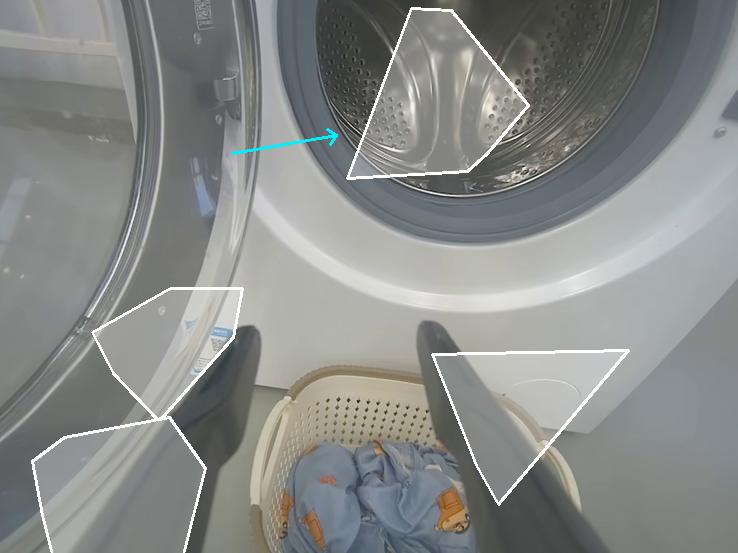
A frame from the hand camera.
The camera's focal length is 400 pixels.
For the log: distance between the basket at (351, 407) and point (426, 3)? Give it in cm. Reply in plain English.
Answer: The actual distance between the basket at (351, 407) and point (426, 3) is close to 52.7 centimetres.
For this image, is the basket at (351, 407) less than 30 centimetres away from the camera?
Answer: no
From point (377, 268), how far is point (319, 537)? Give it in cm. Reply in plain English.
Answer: Straight-line distance, point (377, 268) to point (319, 537): 26.8 centimetres.
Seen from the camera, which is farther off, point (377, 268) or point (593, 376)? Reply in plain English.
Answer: Between point (377, 268) and point (593, 376), the object deeper in the scene is point (593, 376).
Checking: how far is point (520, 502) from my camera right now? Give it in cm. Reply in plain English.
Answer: In this image, the depth of point (520, 502) is roughly 6.7 centimetres.
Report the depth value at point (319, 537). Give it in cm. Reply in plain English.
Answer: Point (319, 537) is at a depth of 39.7 centimetres.
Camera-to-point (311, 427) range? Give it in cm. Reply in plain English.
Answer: Along the camera's viewing axis, point (311, 427) is 48.8 centimetres out.
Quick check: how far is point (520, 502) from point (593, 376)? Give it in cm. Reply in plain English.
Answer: Between point (520, 502) and point (593, 376), the distance is 49.1 centimetres.
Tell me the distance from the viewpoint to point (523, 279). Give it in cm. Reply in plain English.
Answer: Point (523, 279) is at a depth of 42.0 centimetres.
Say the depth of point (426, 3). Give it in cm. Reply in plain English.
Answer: Along the camera's viewing axis, point (426, 3) is 52.1 centimetres out.
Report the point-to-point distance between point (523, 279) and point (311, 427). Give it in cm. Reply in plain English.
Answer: The estimated distance from point (311, 427) to point (523, 279) is 29.4 centimetres.
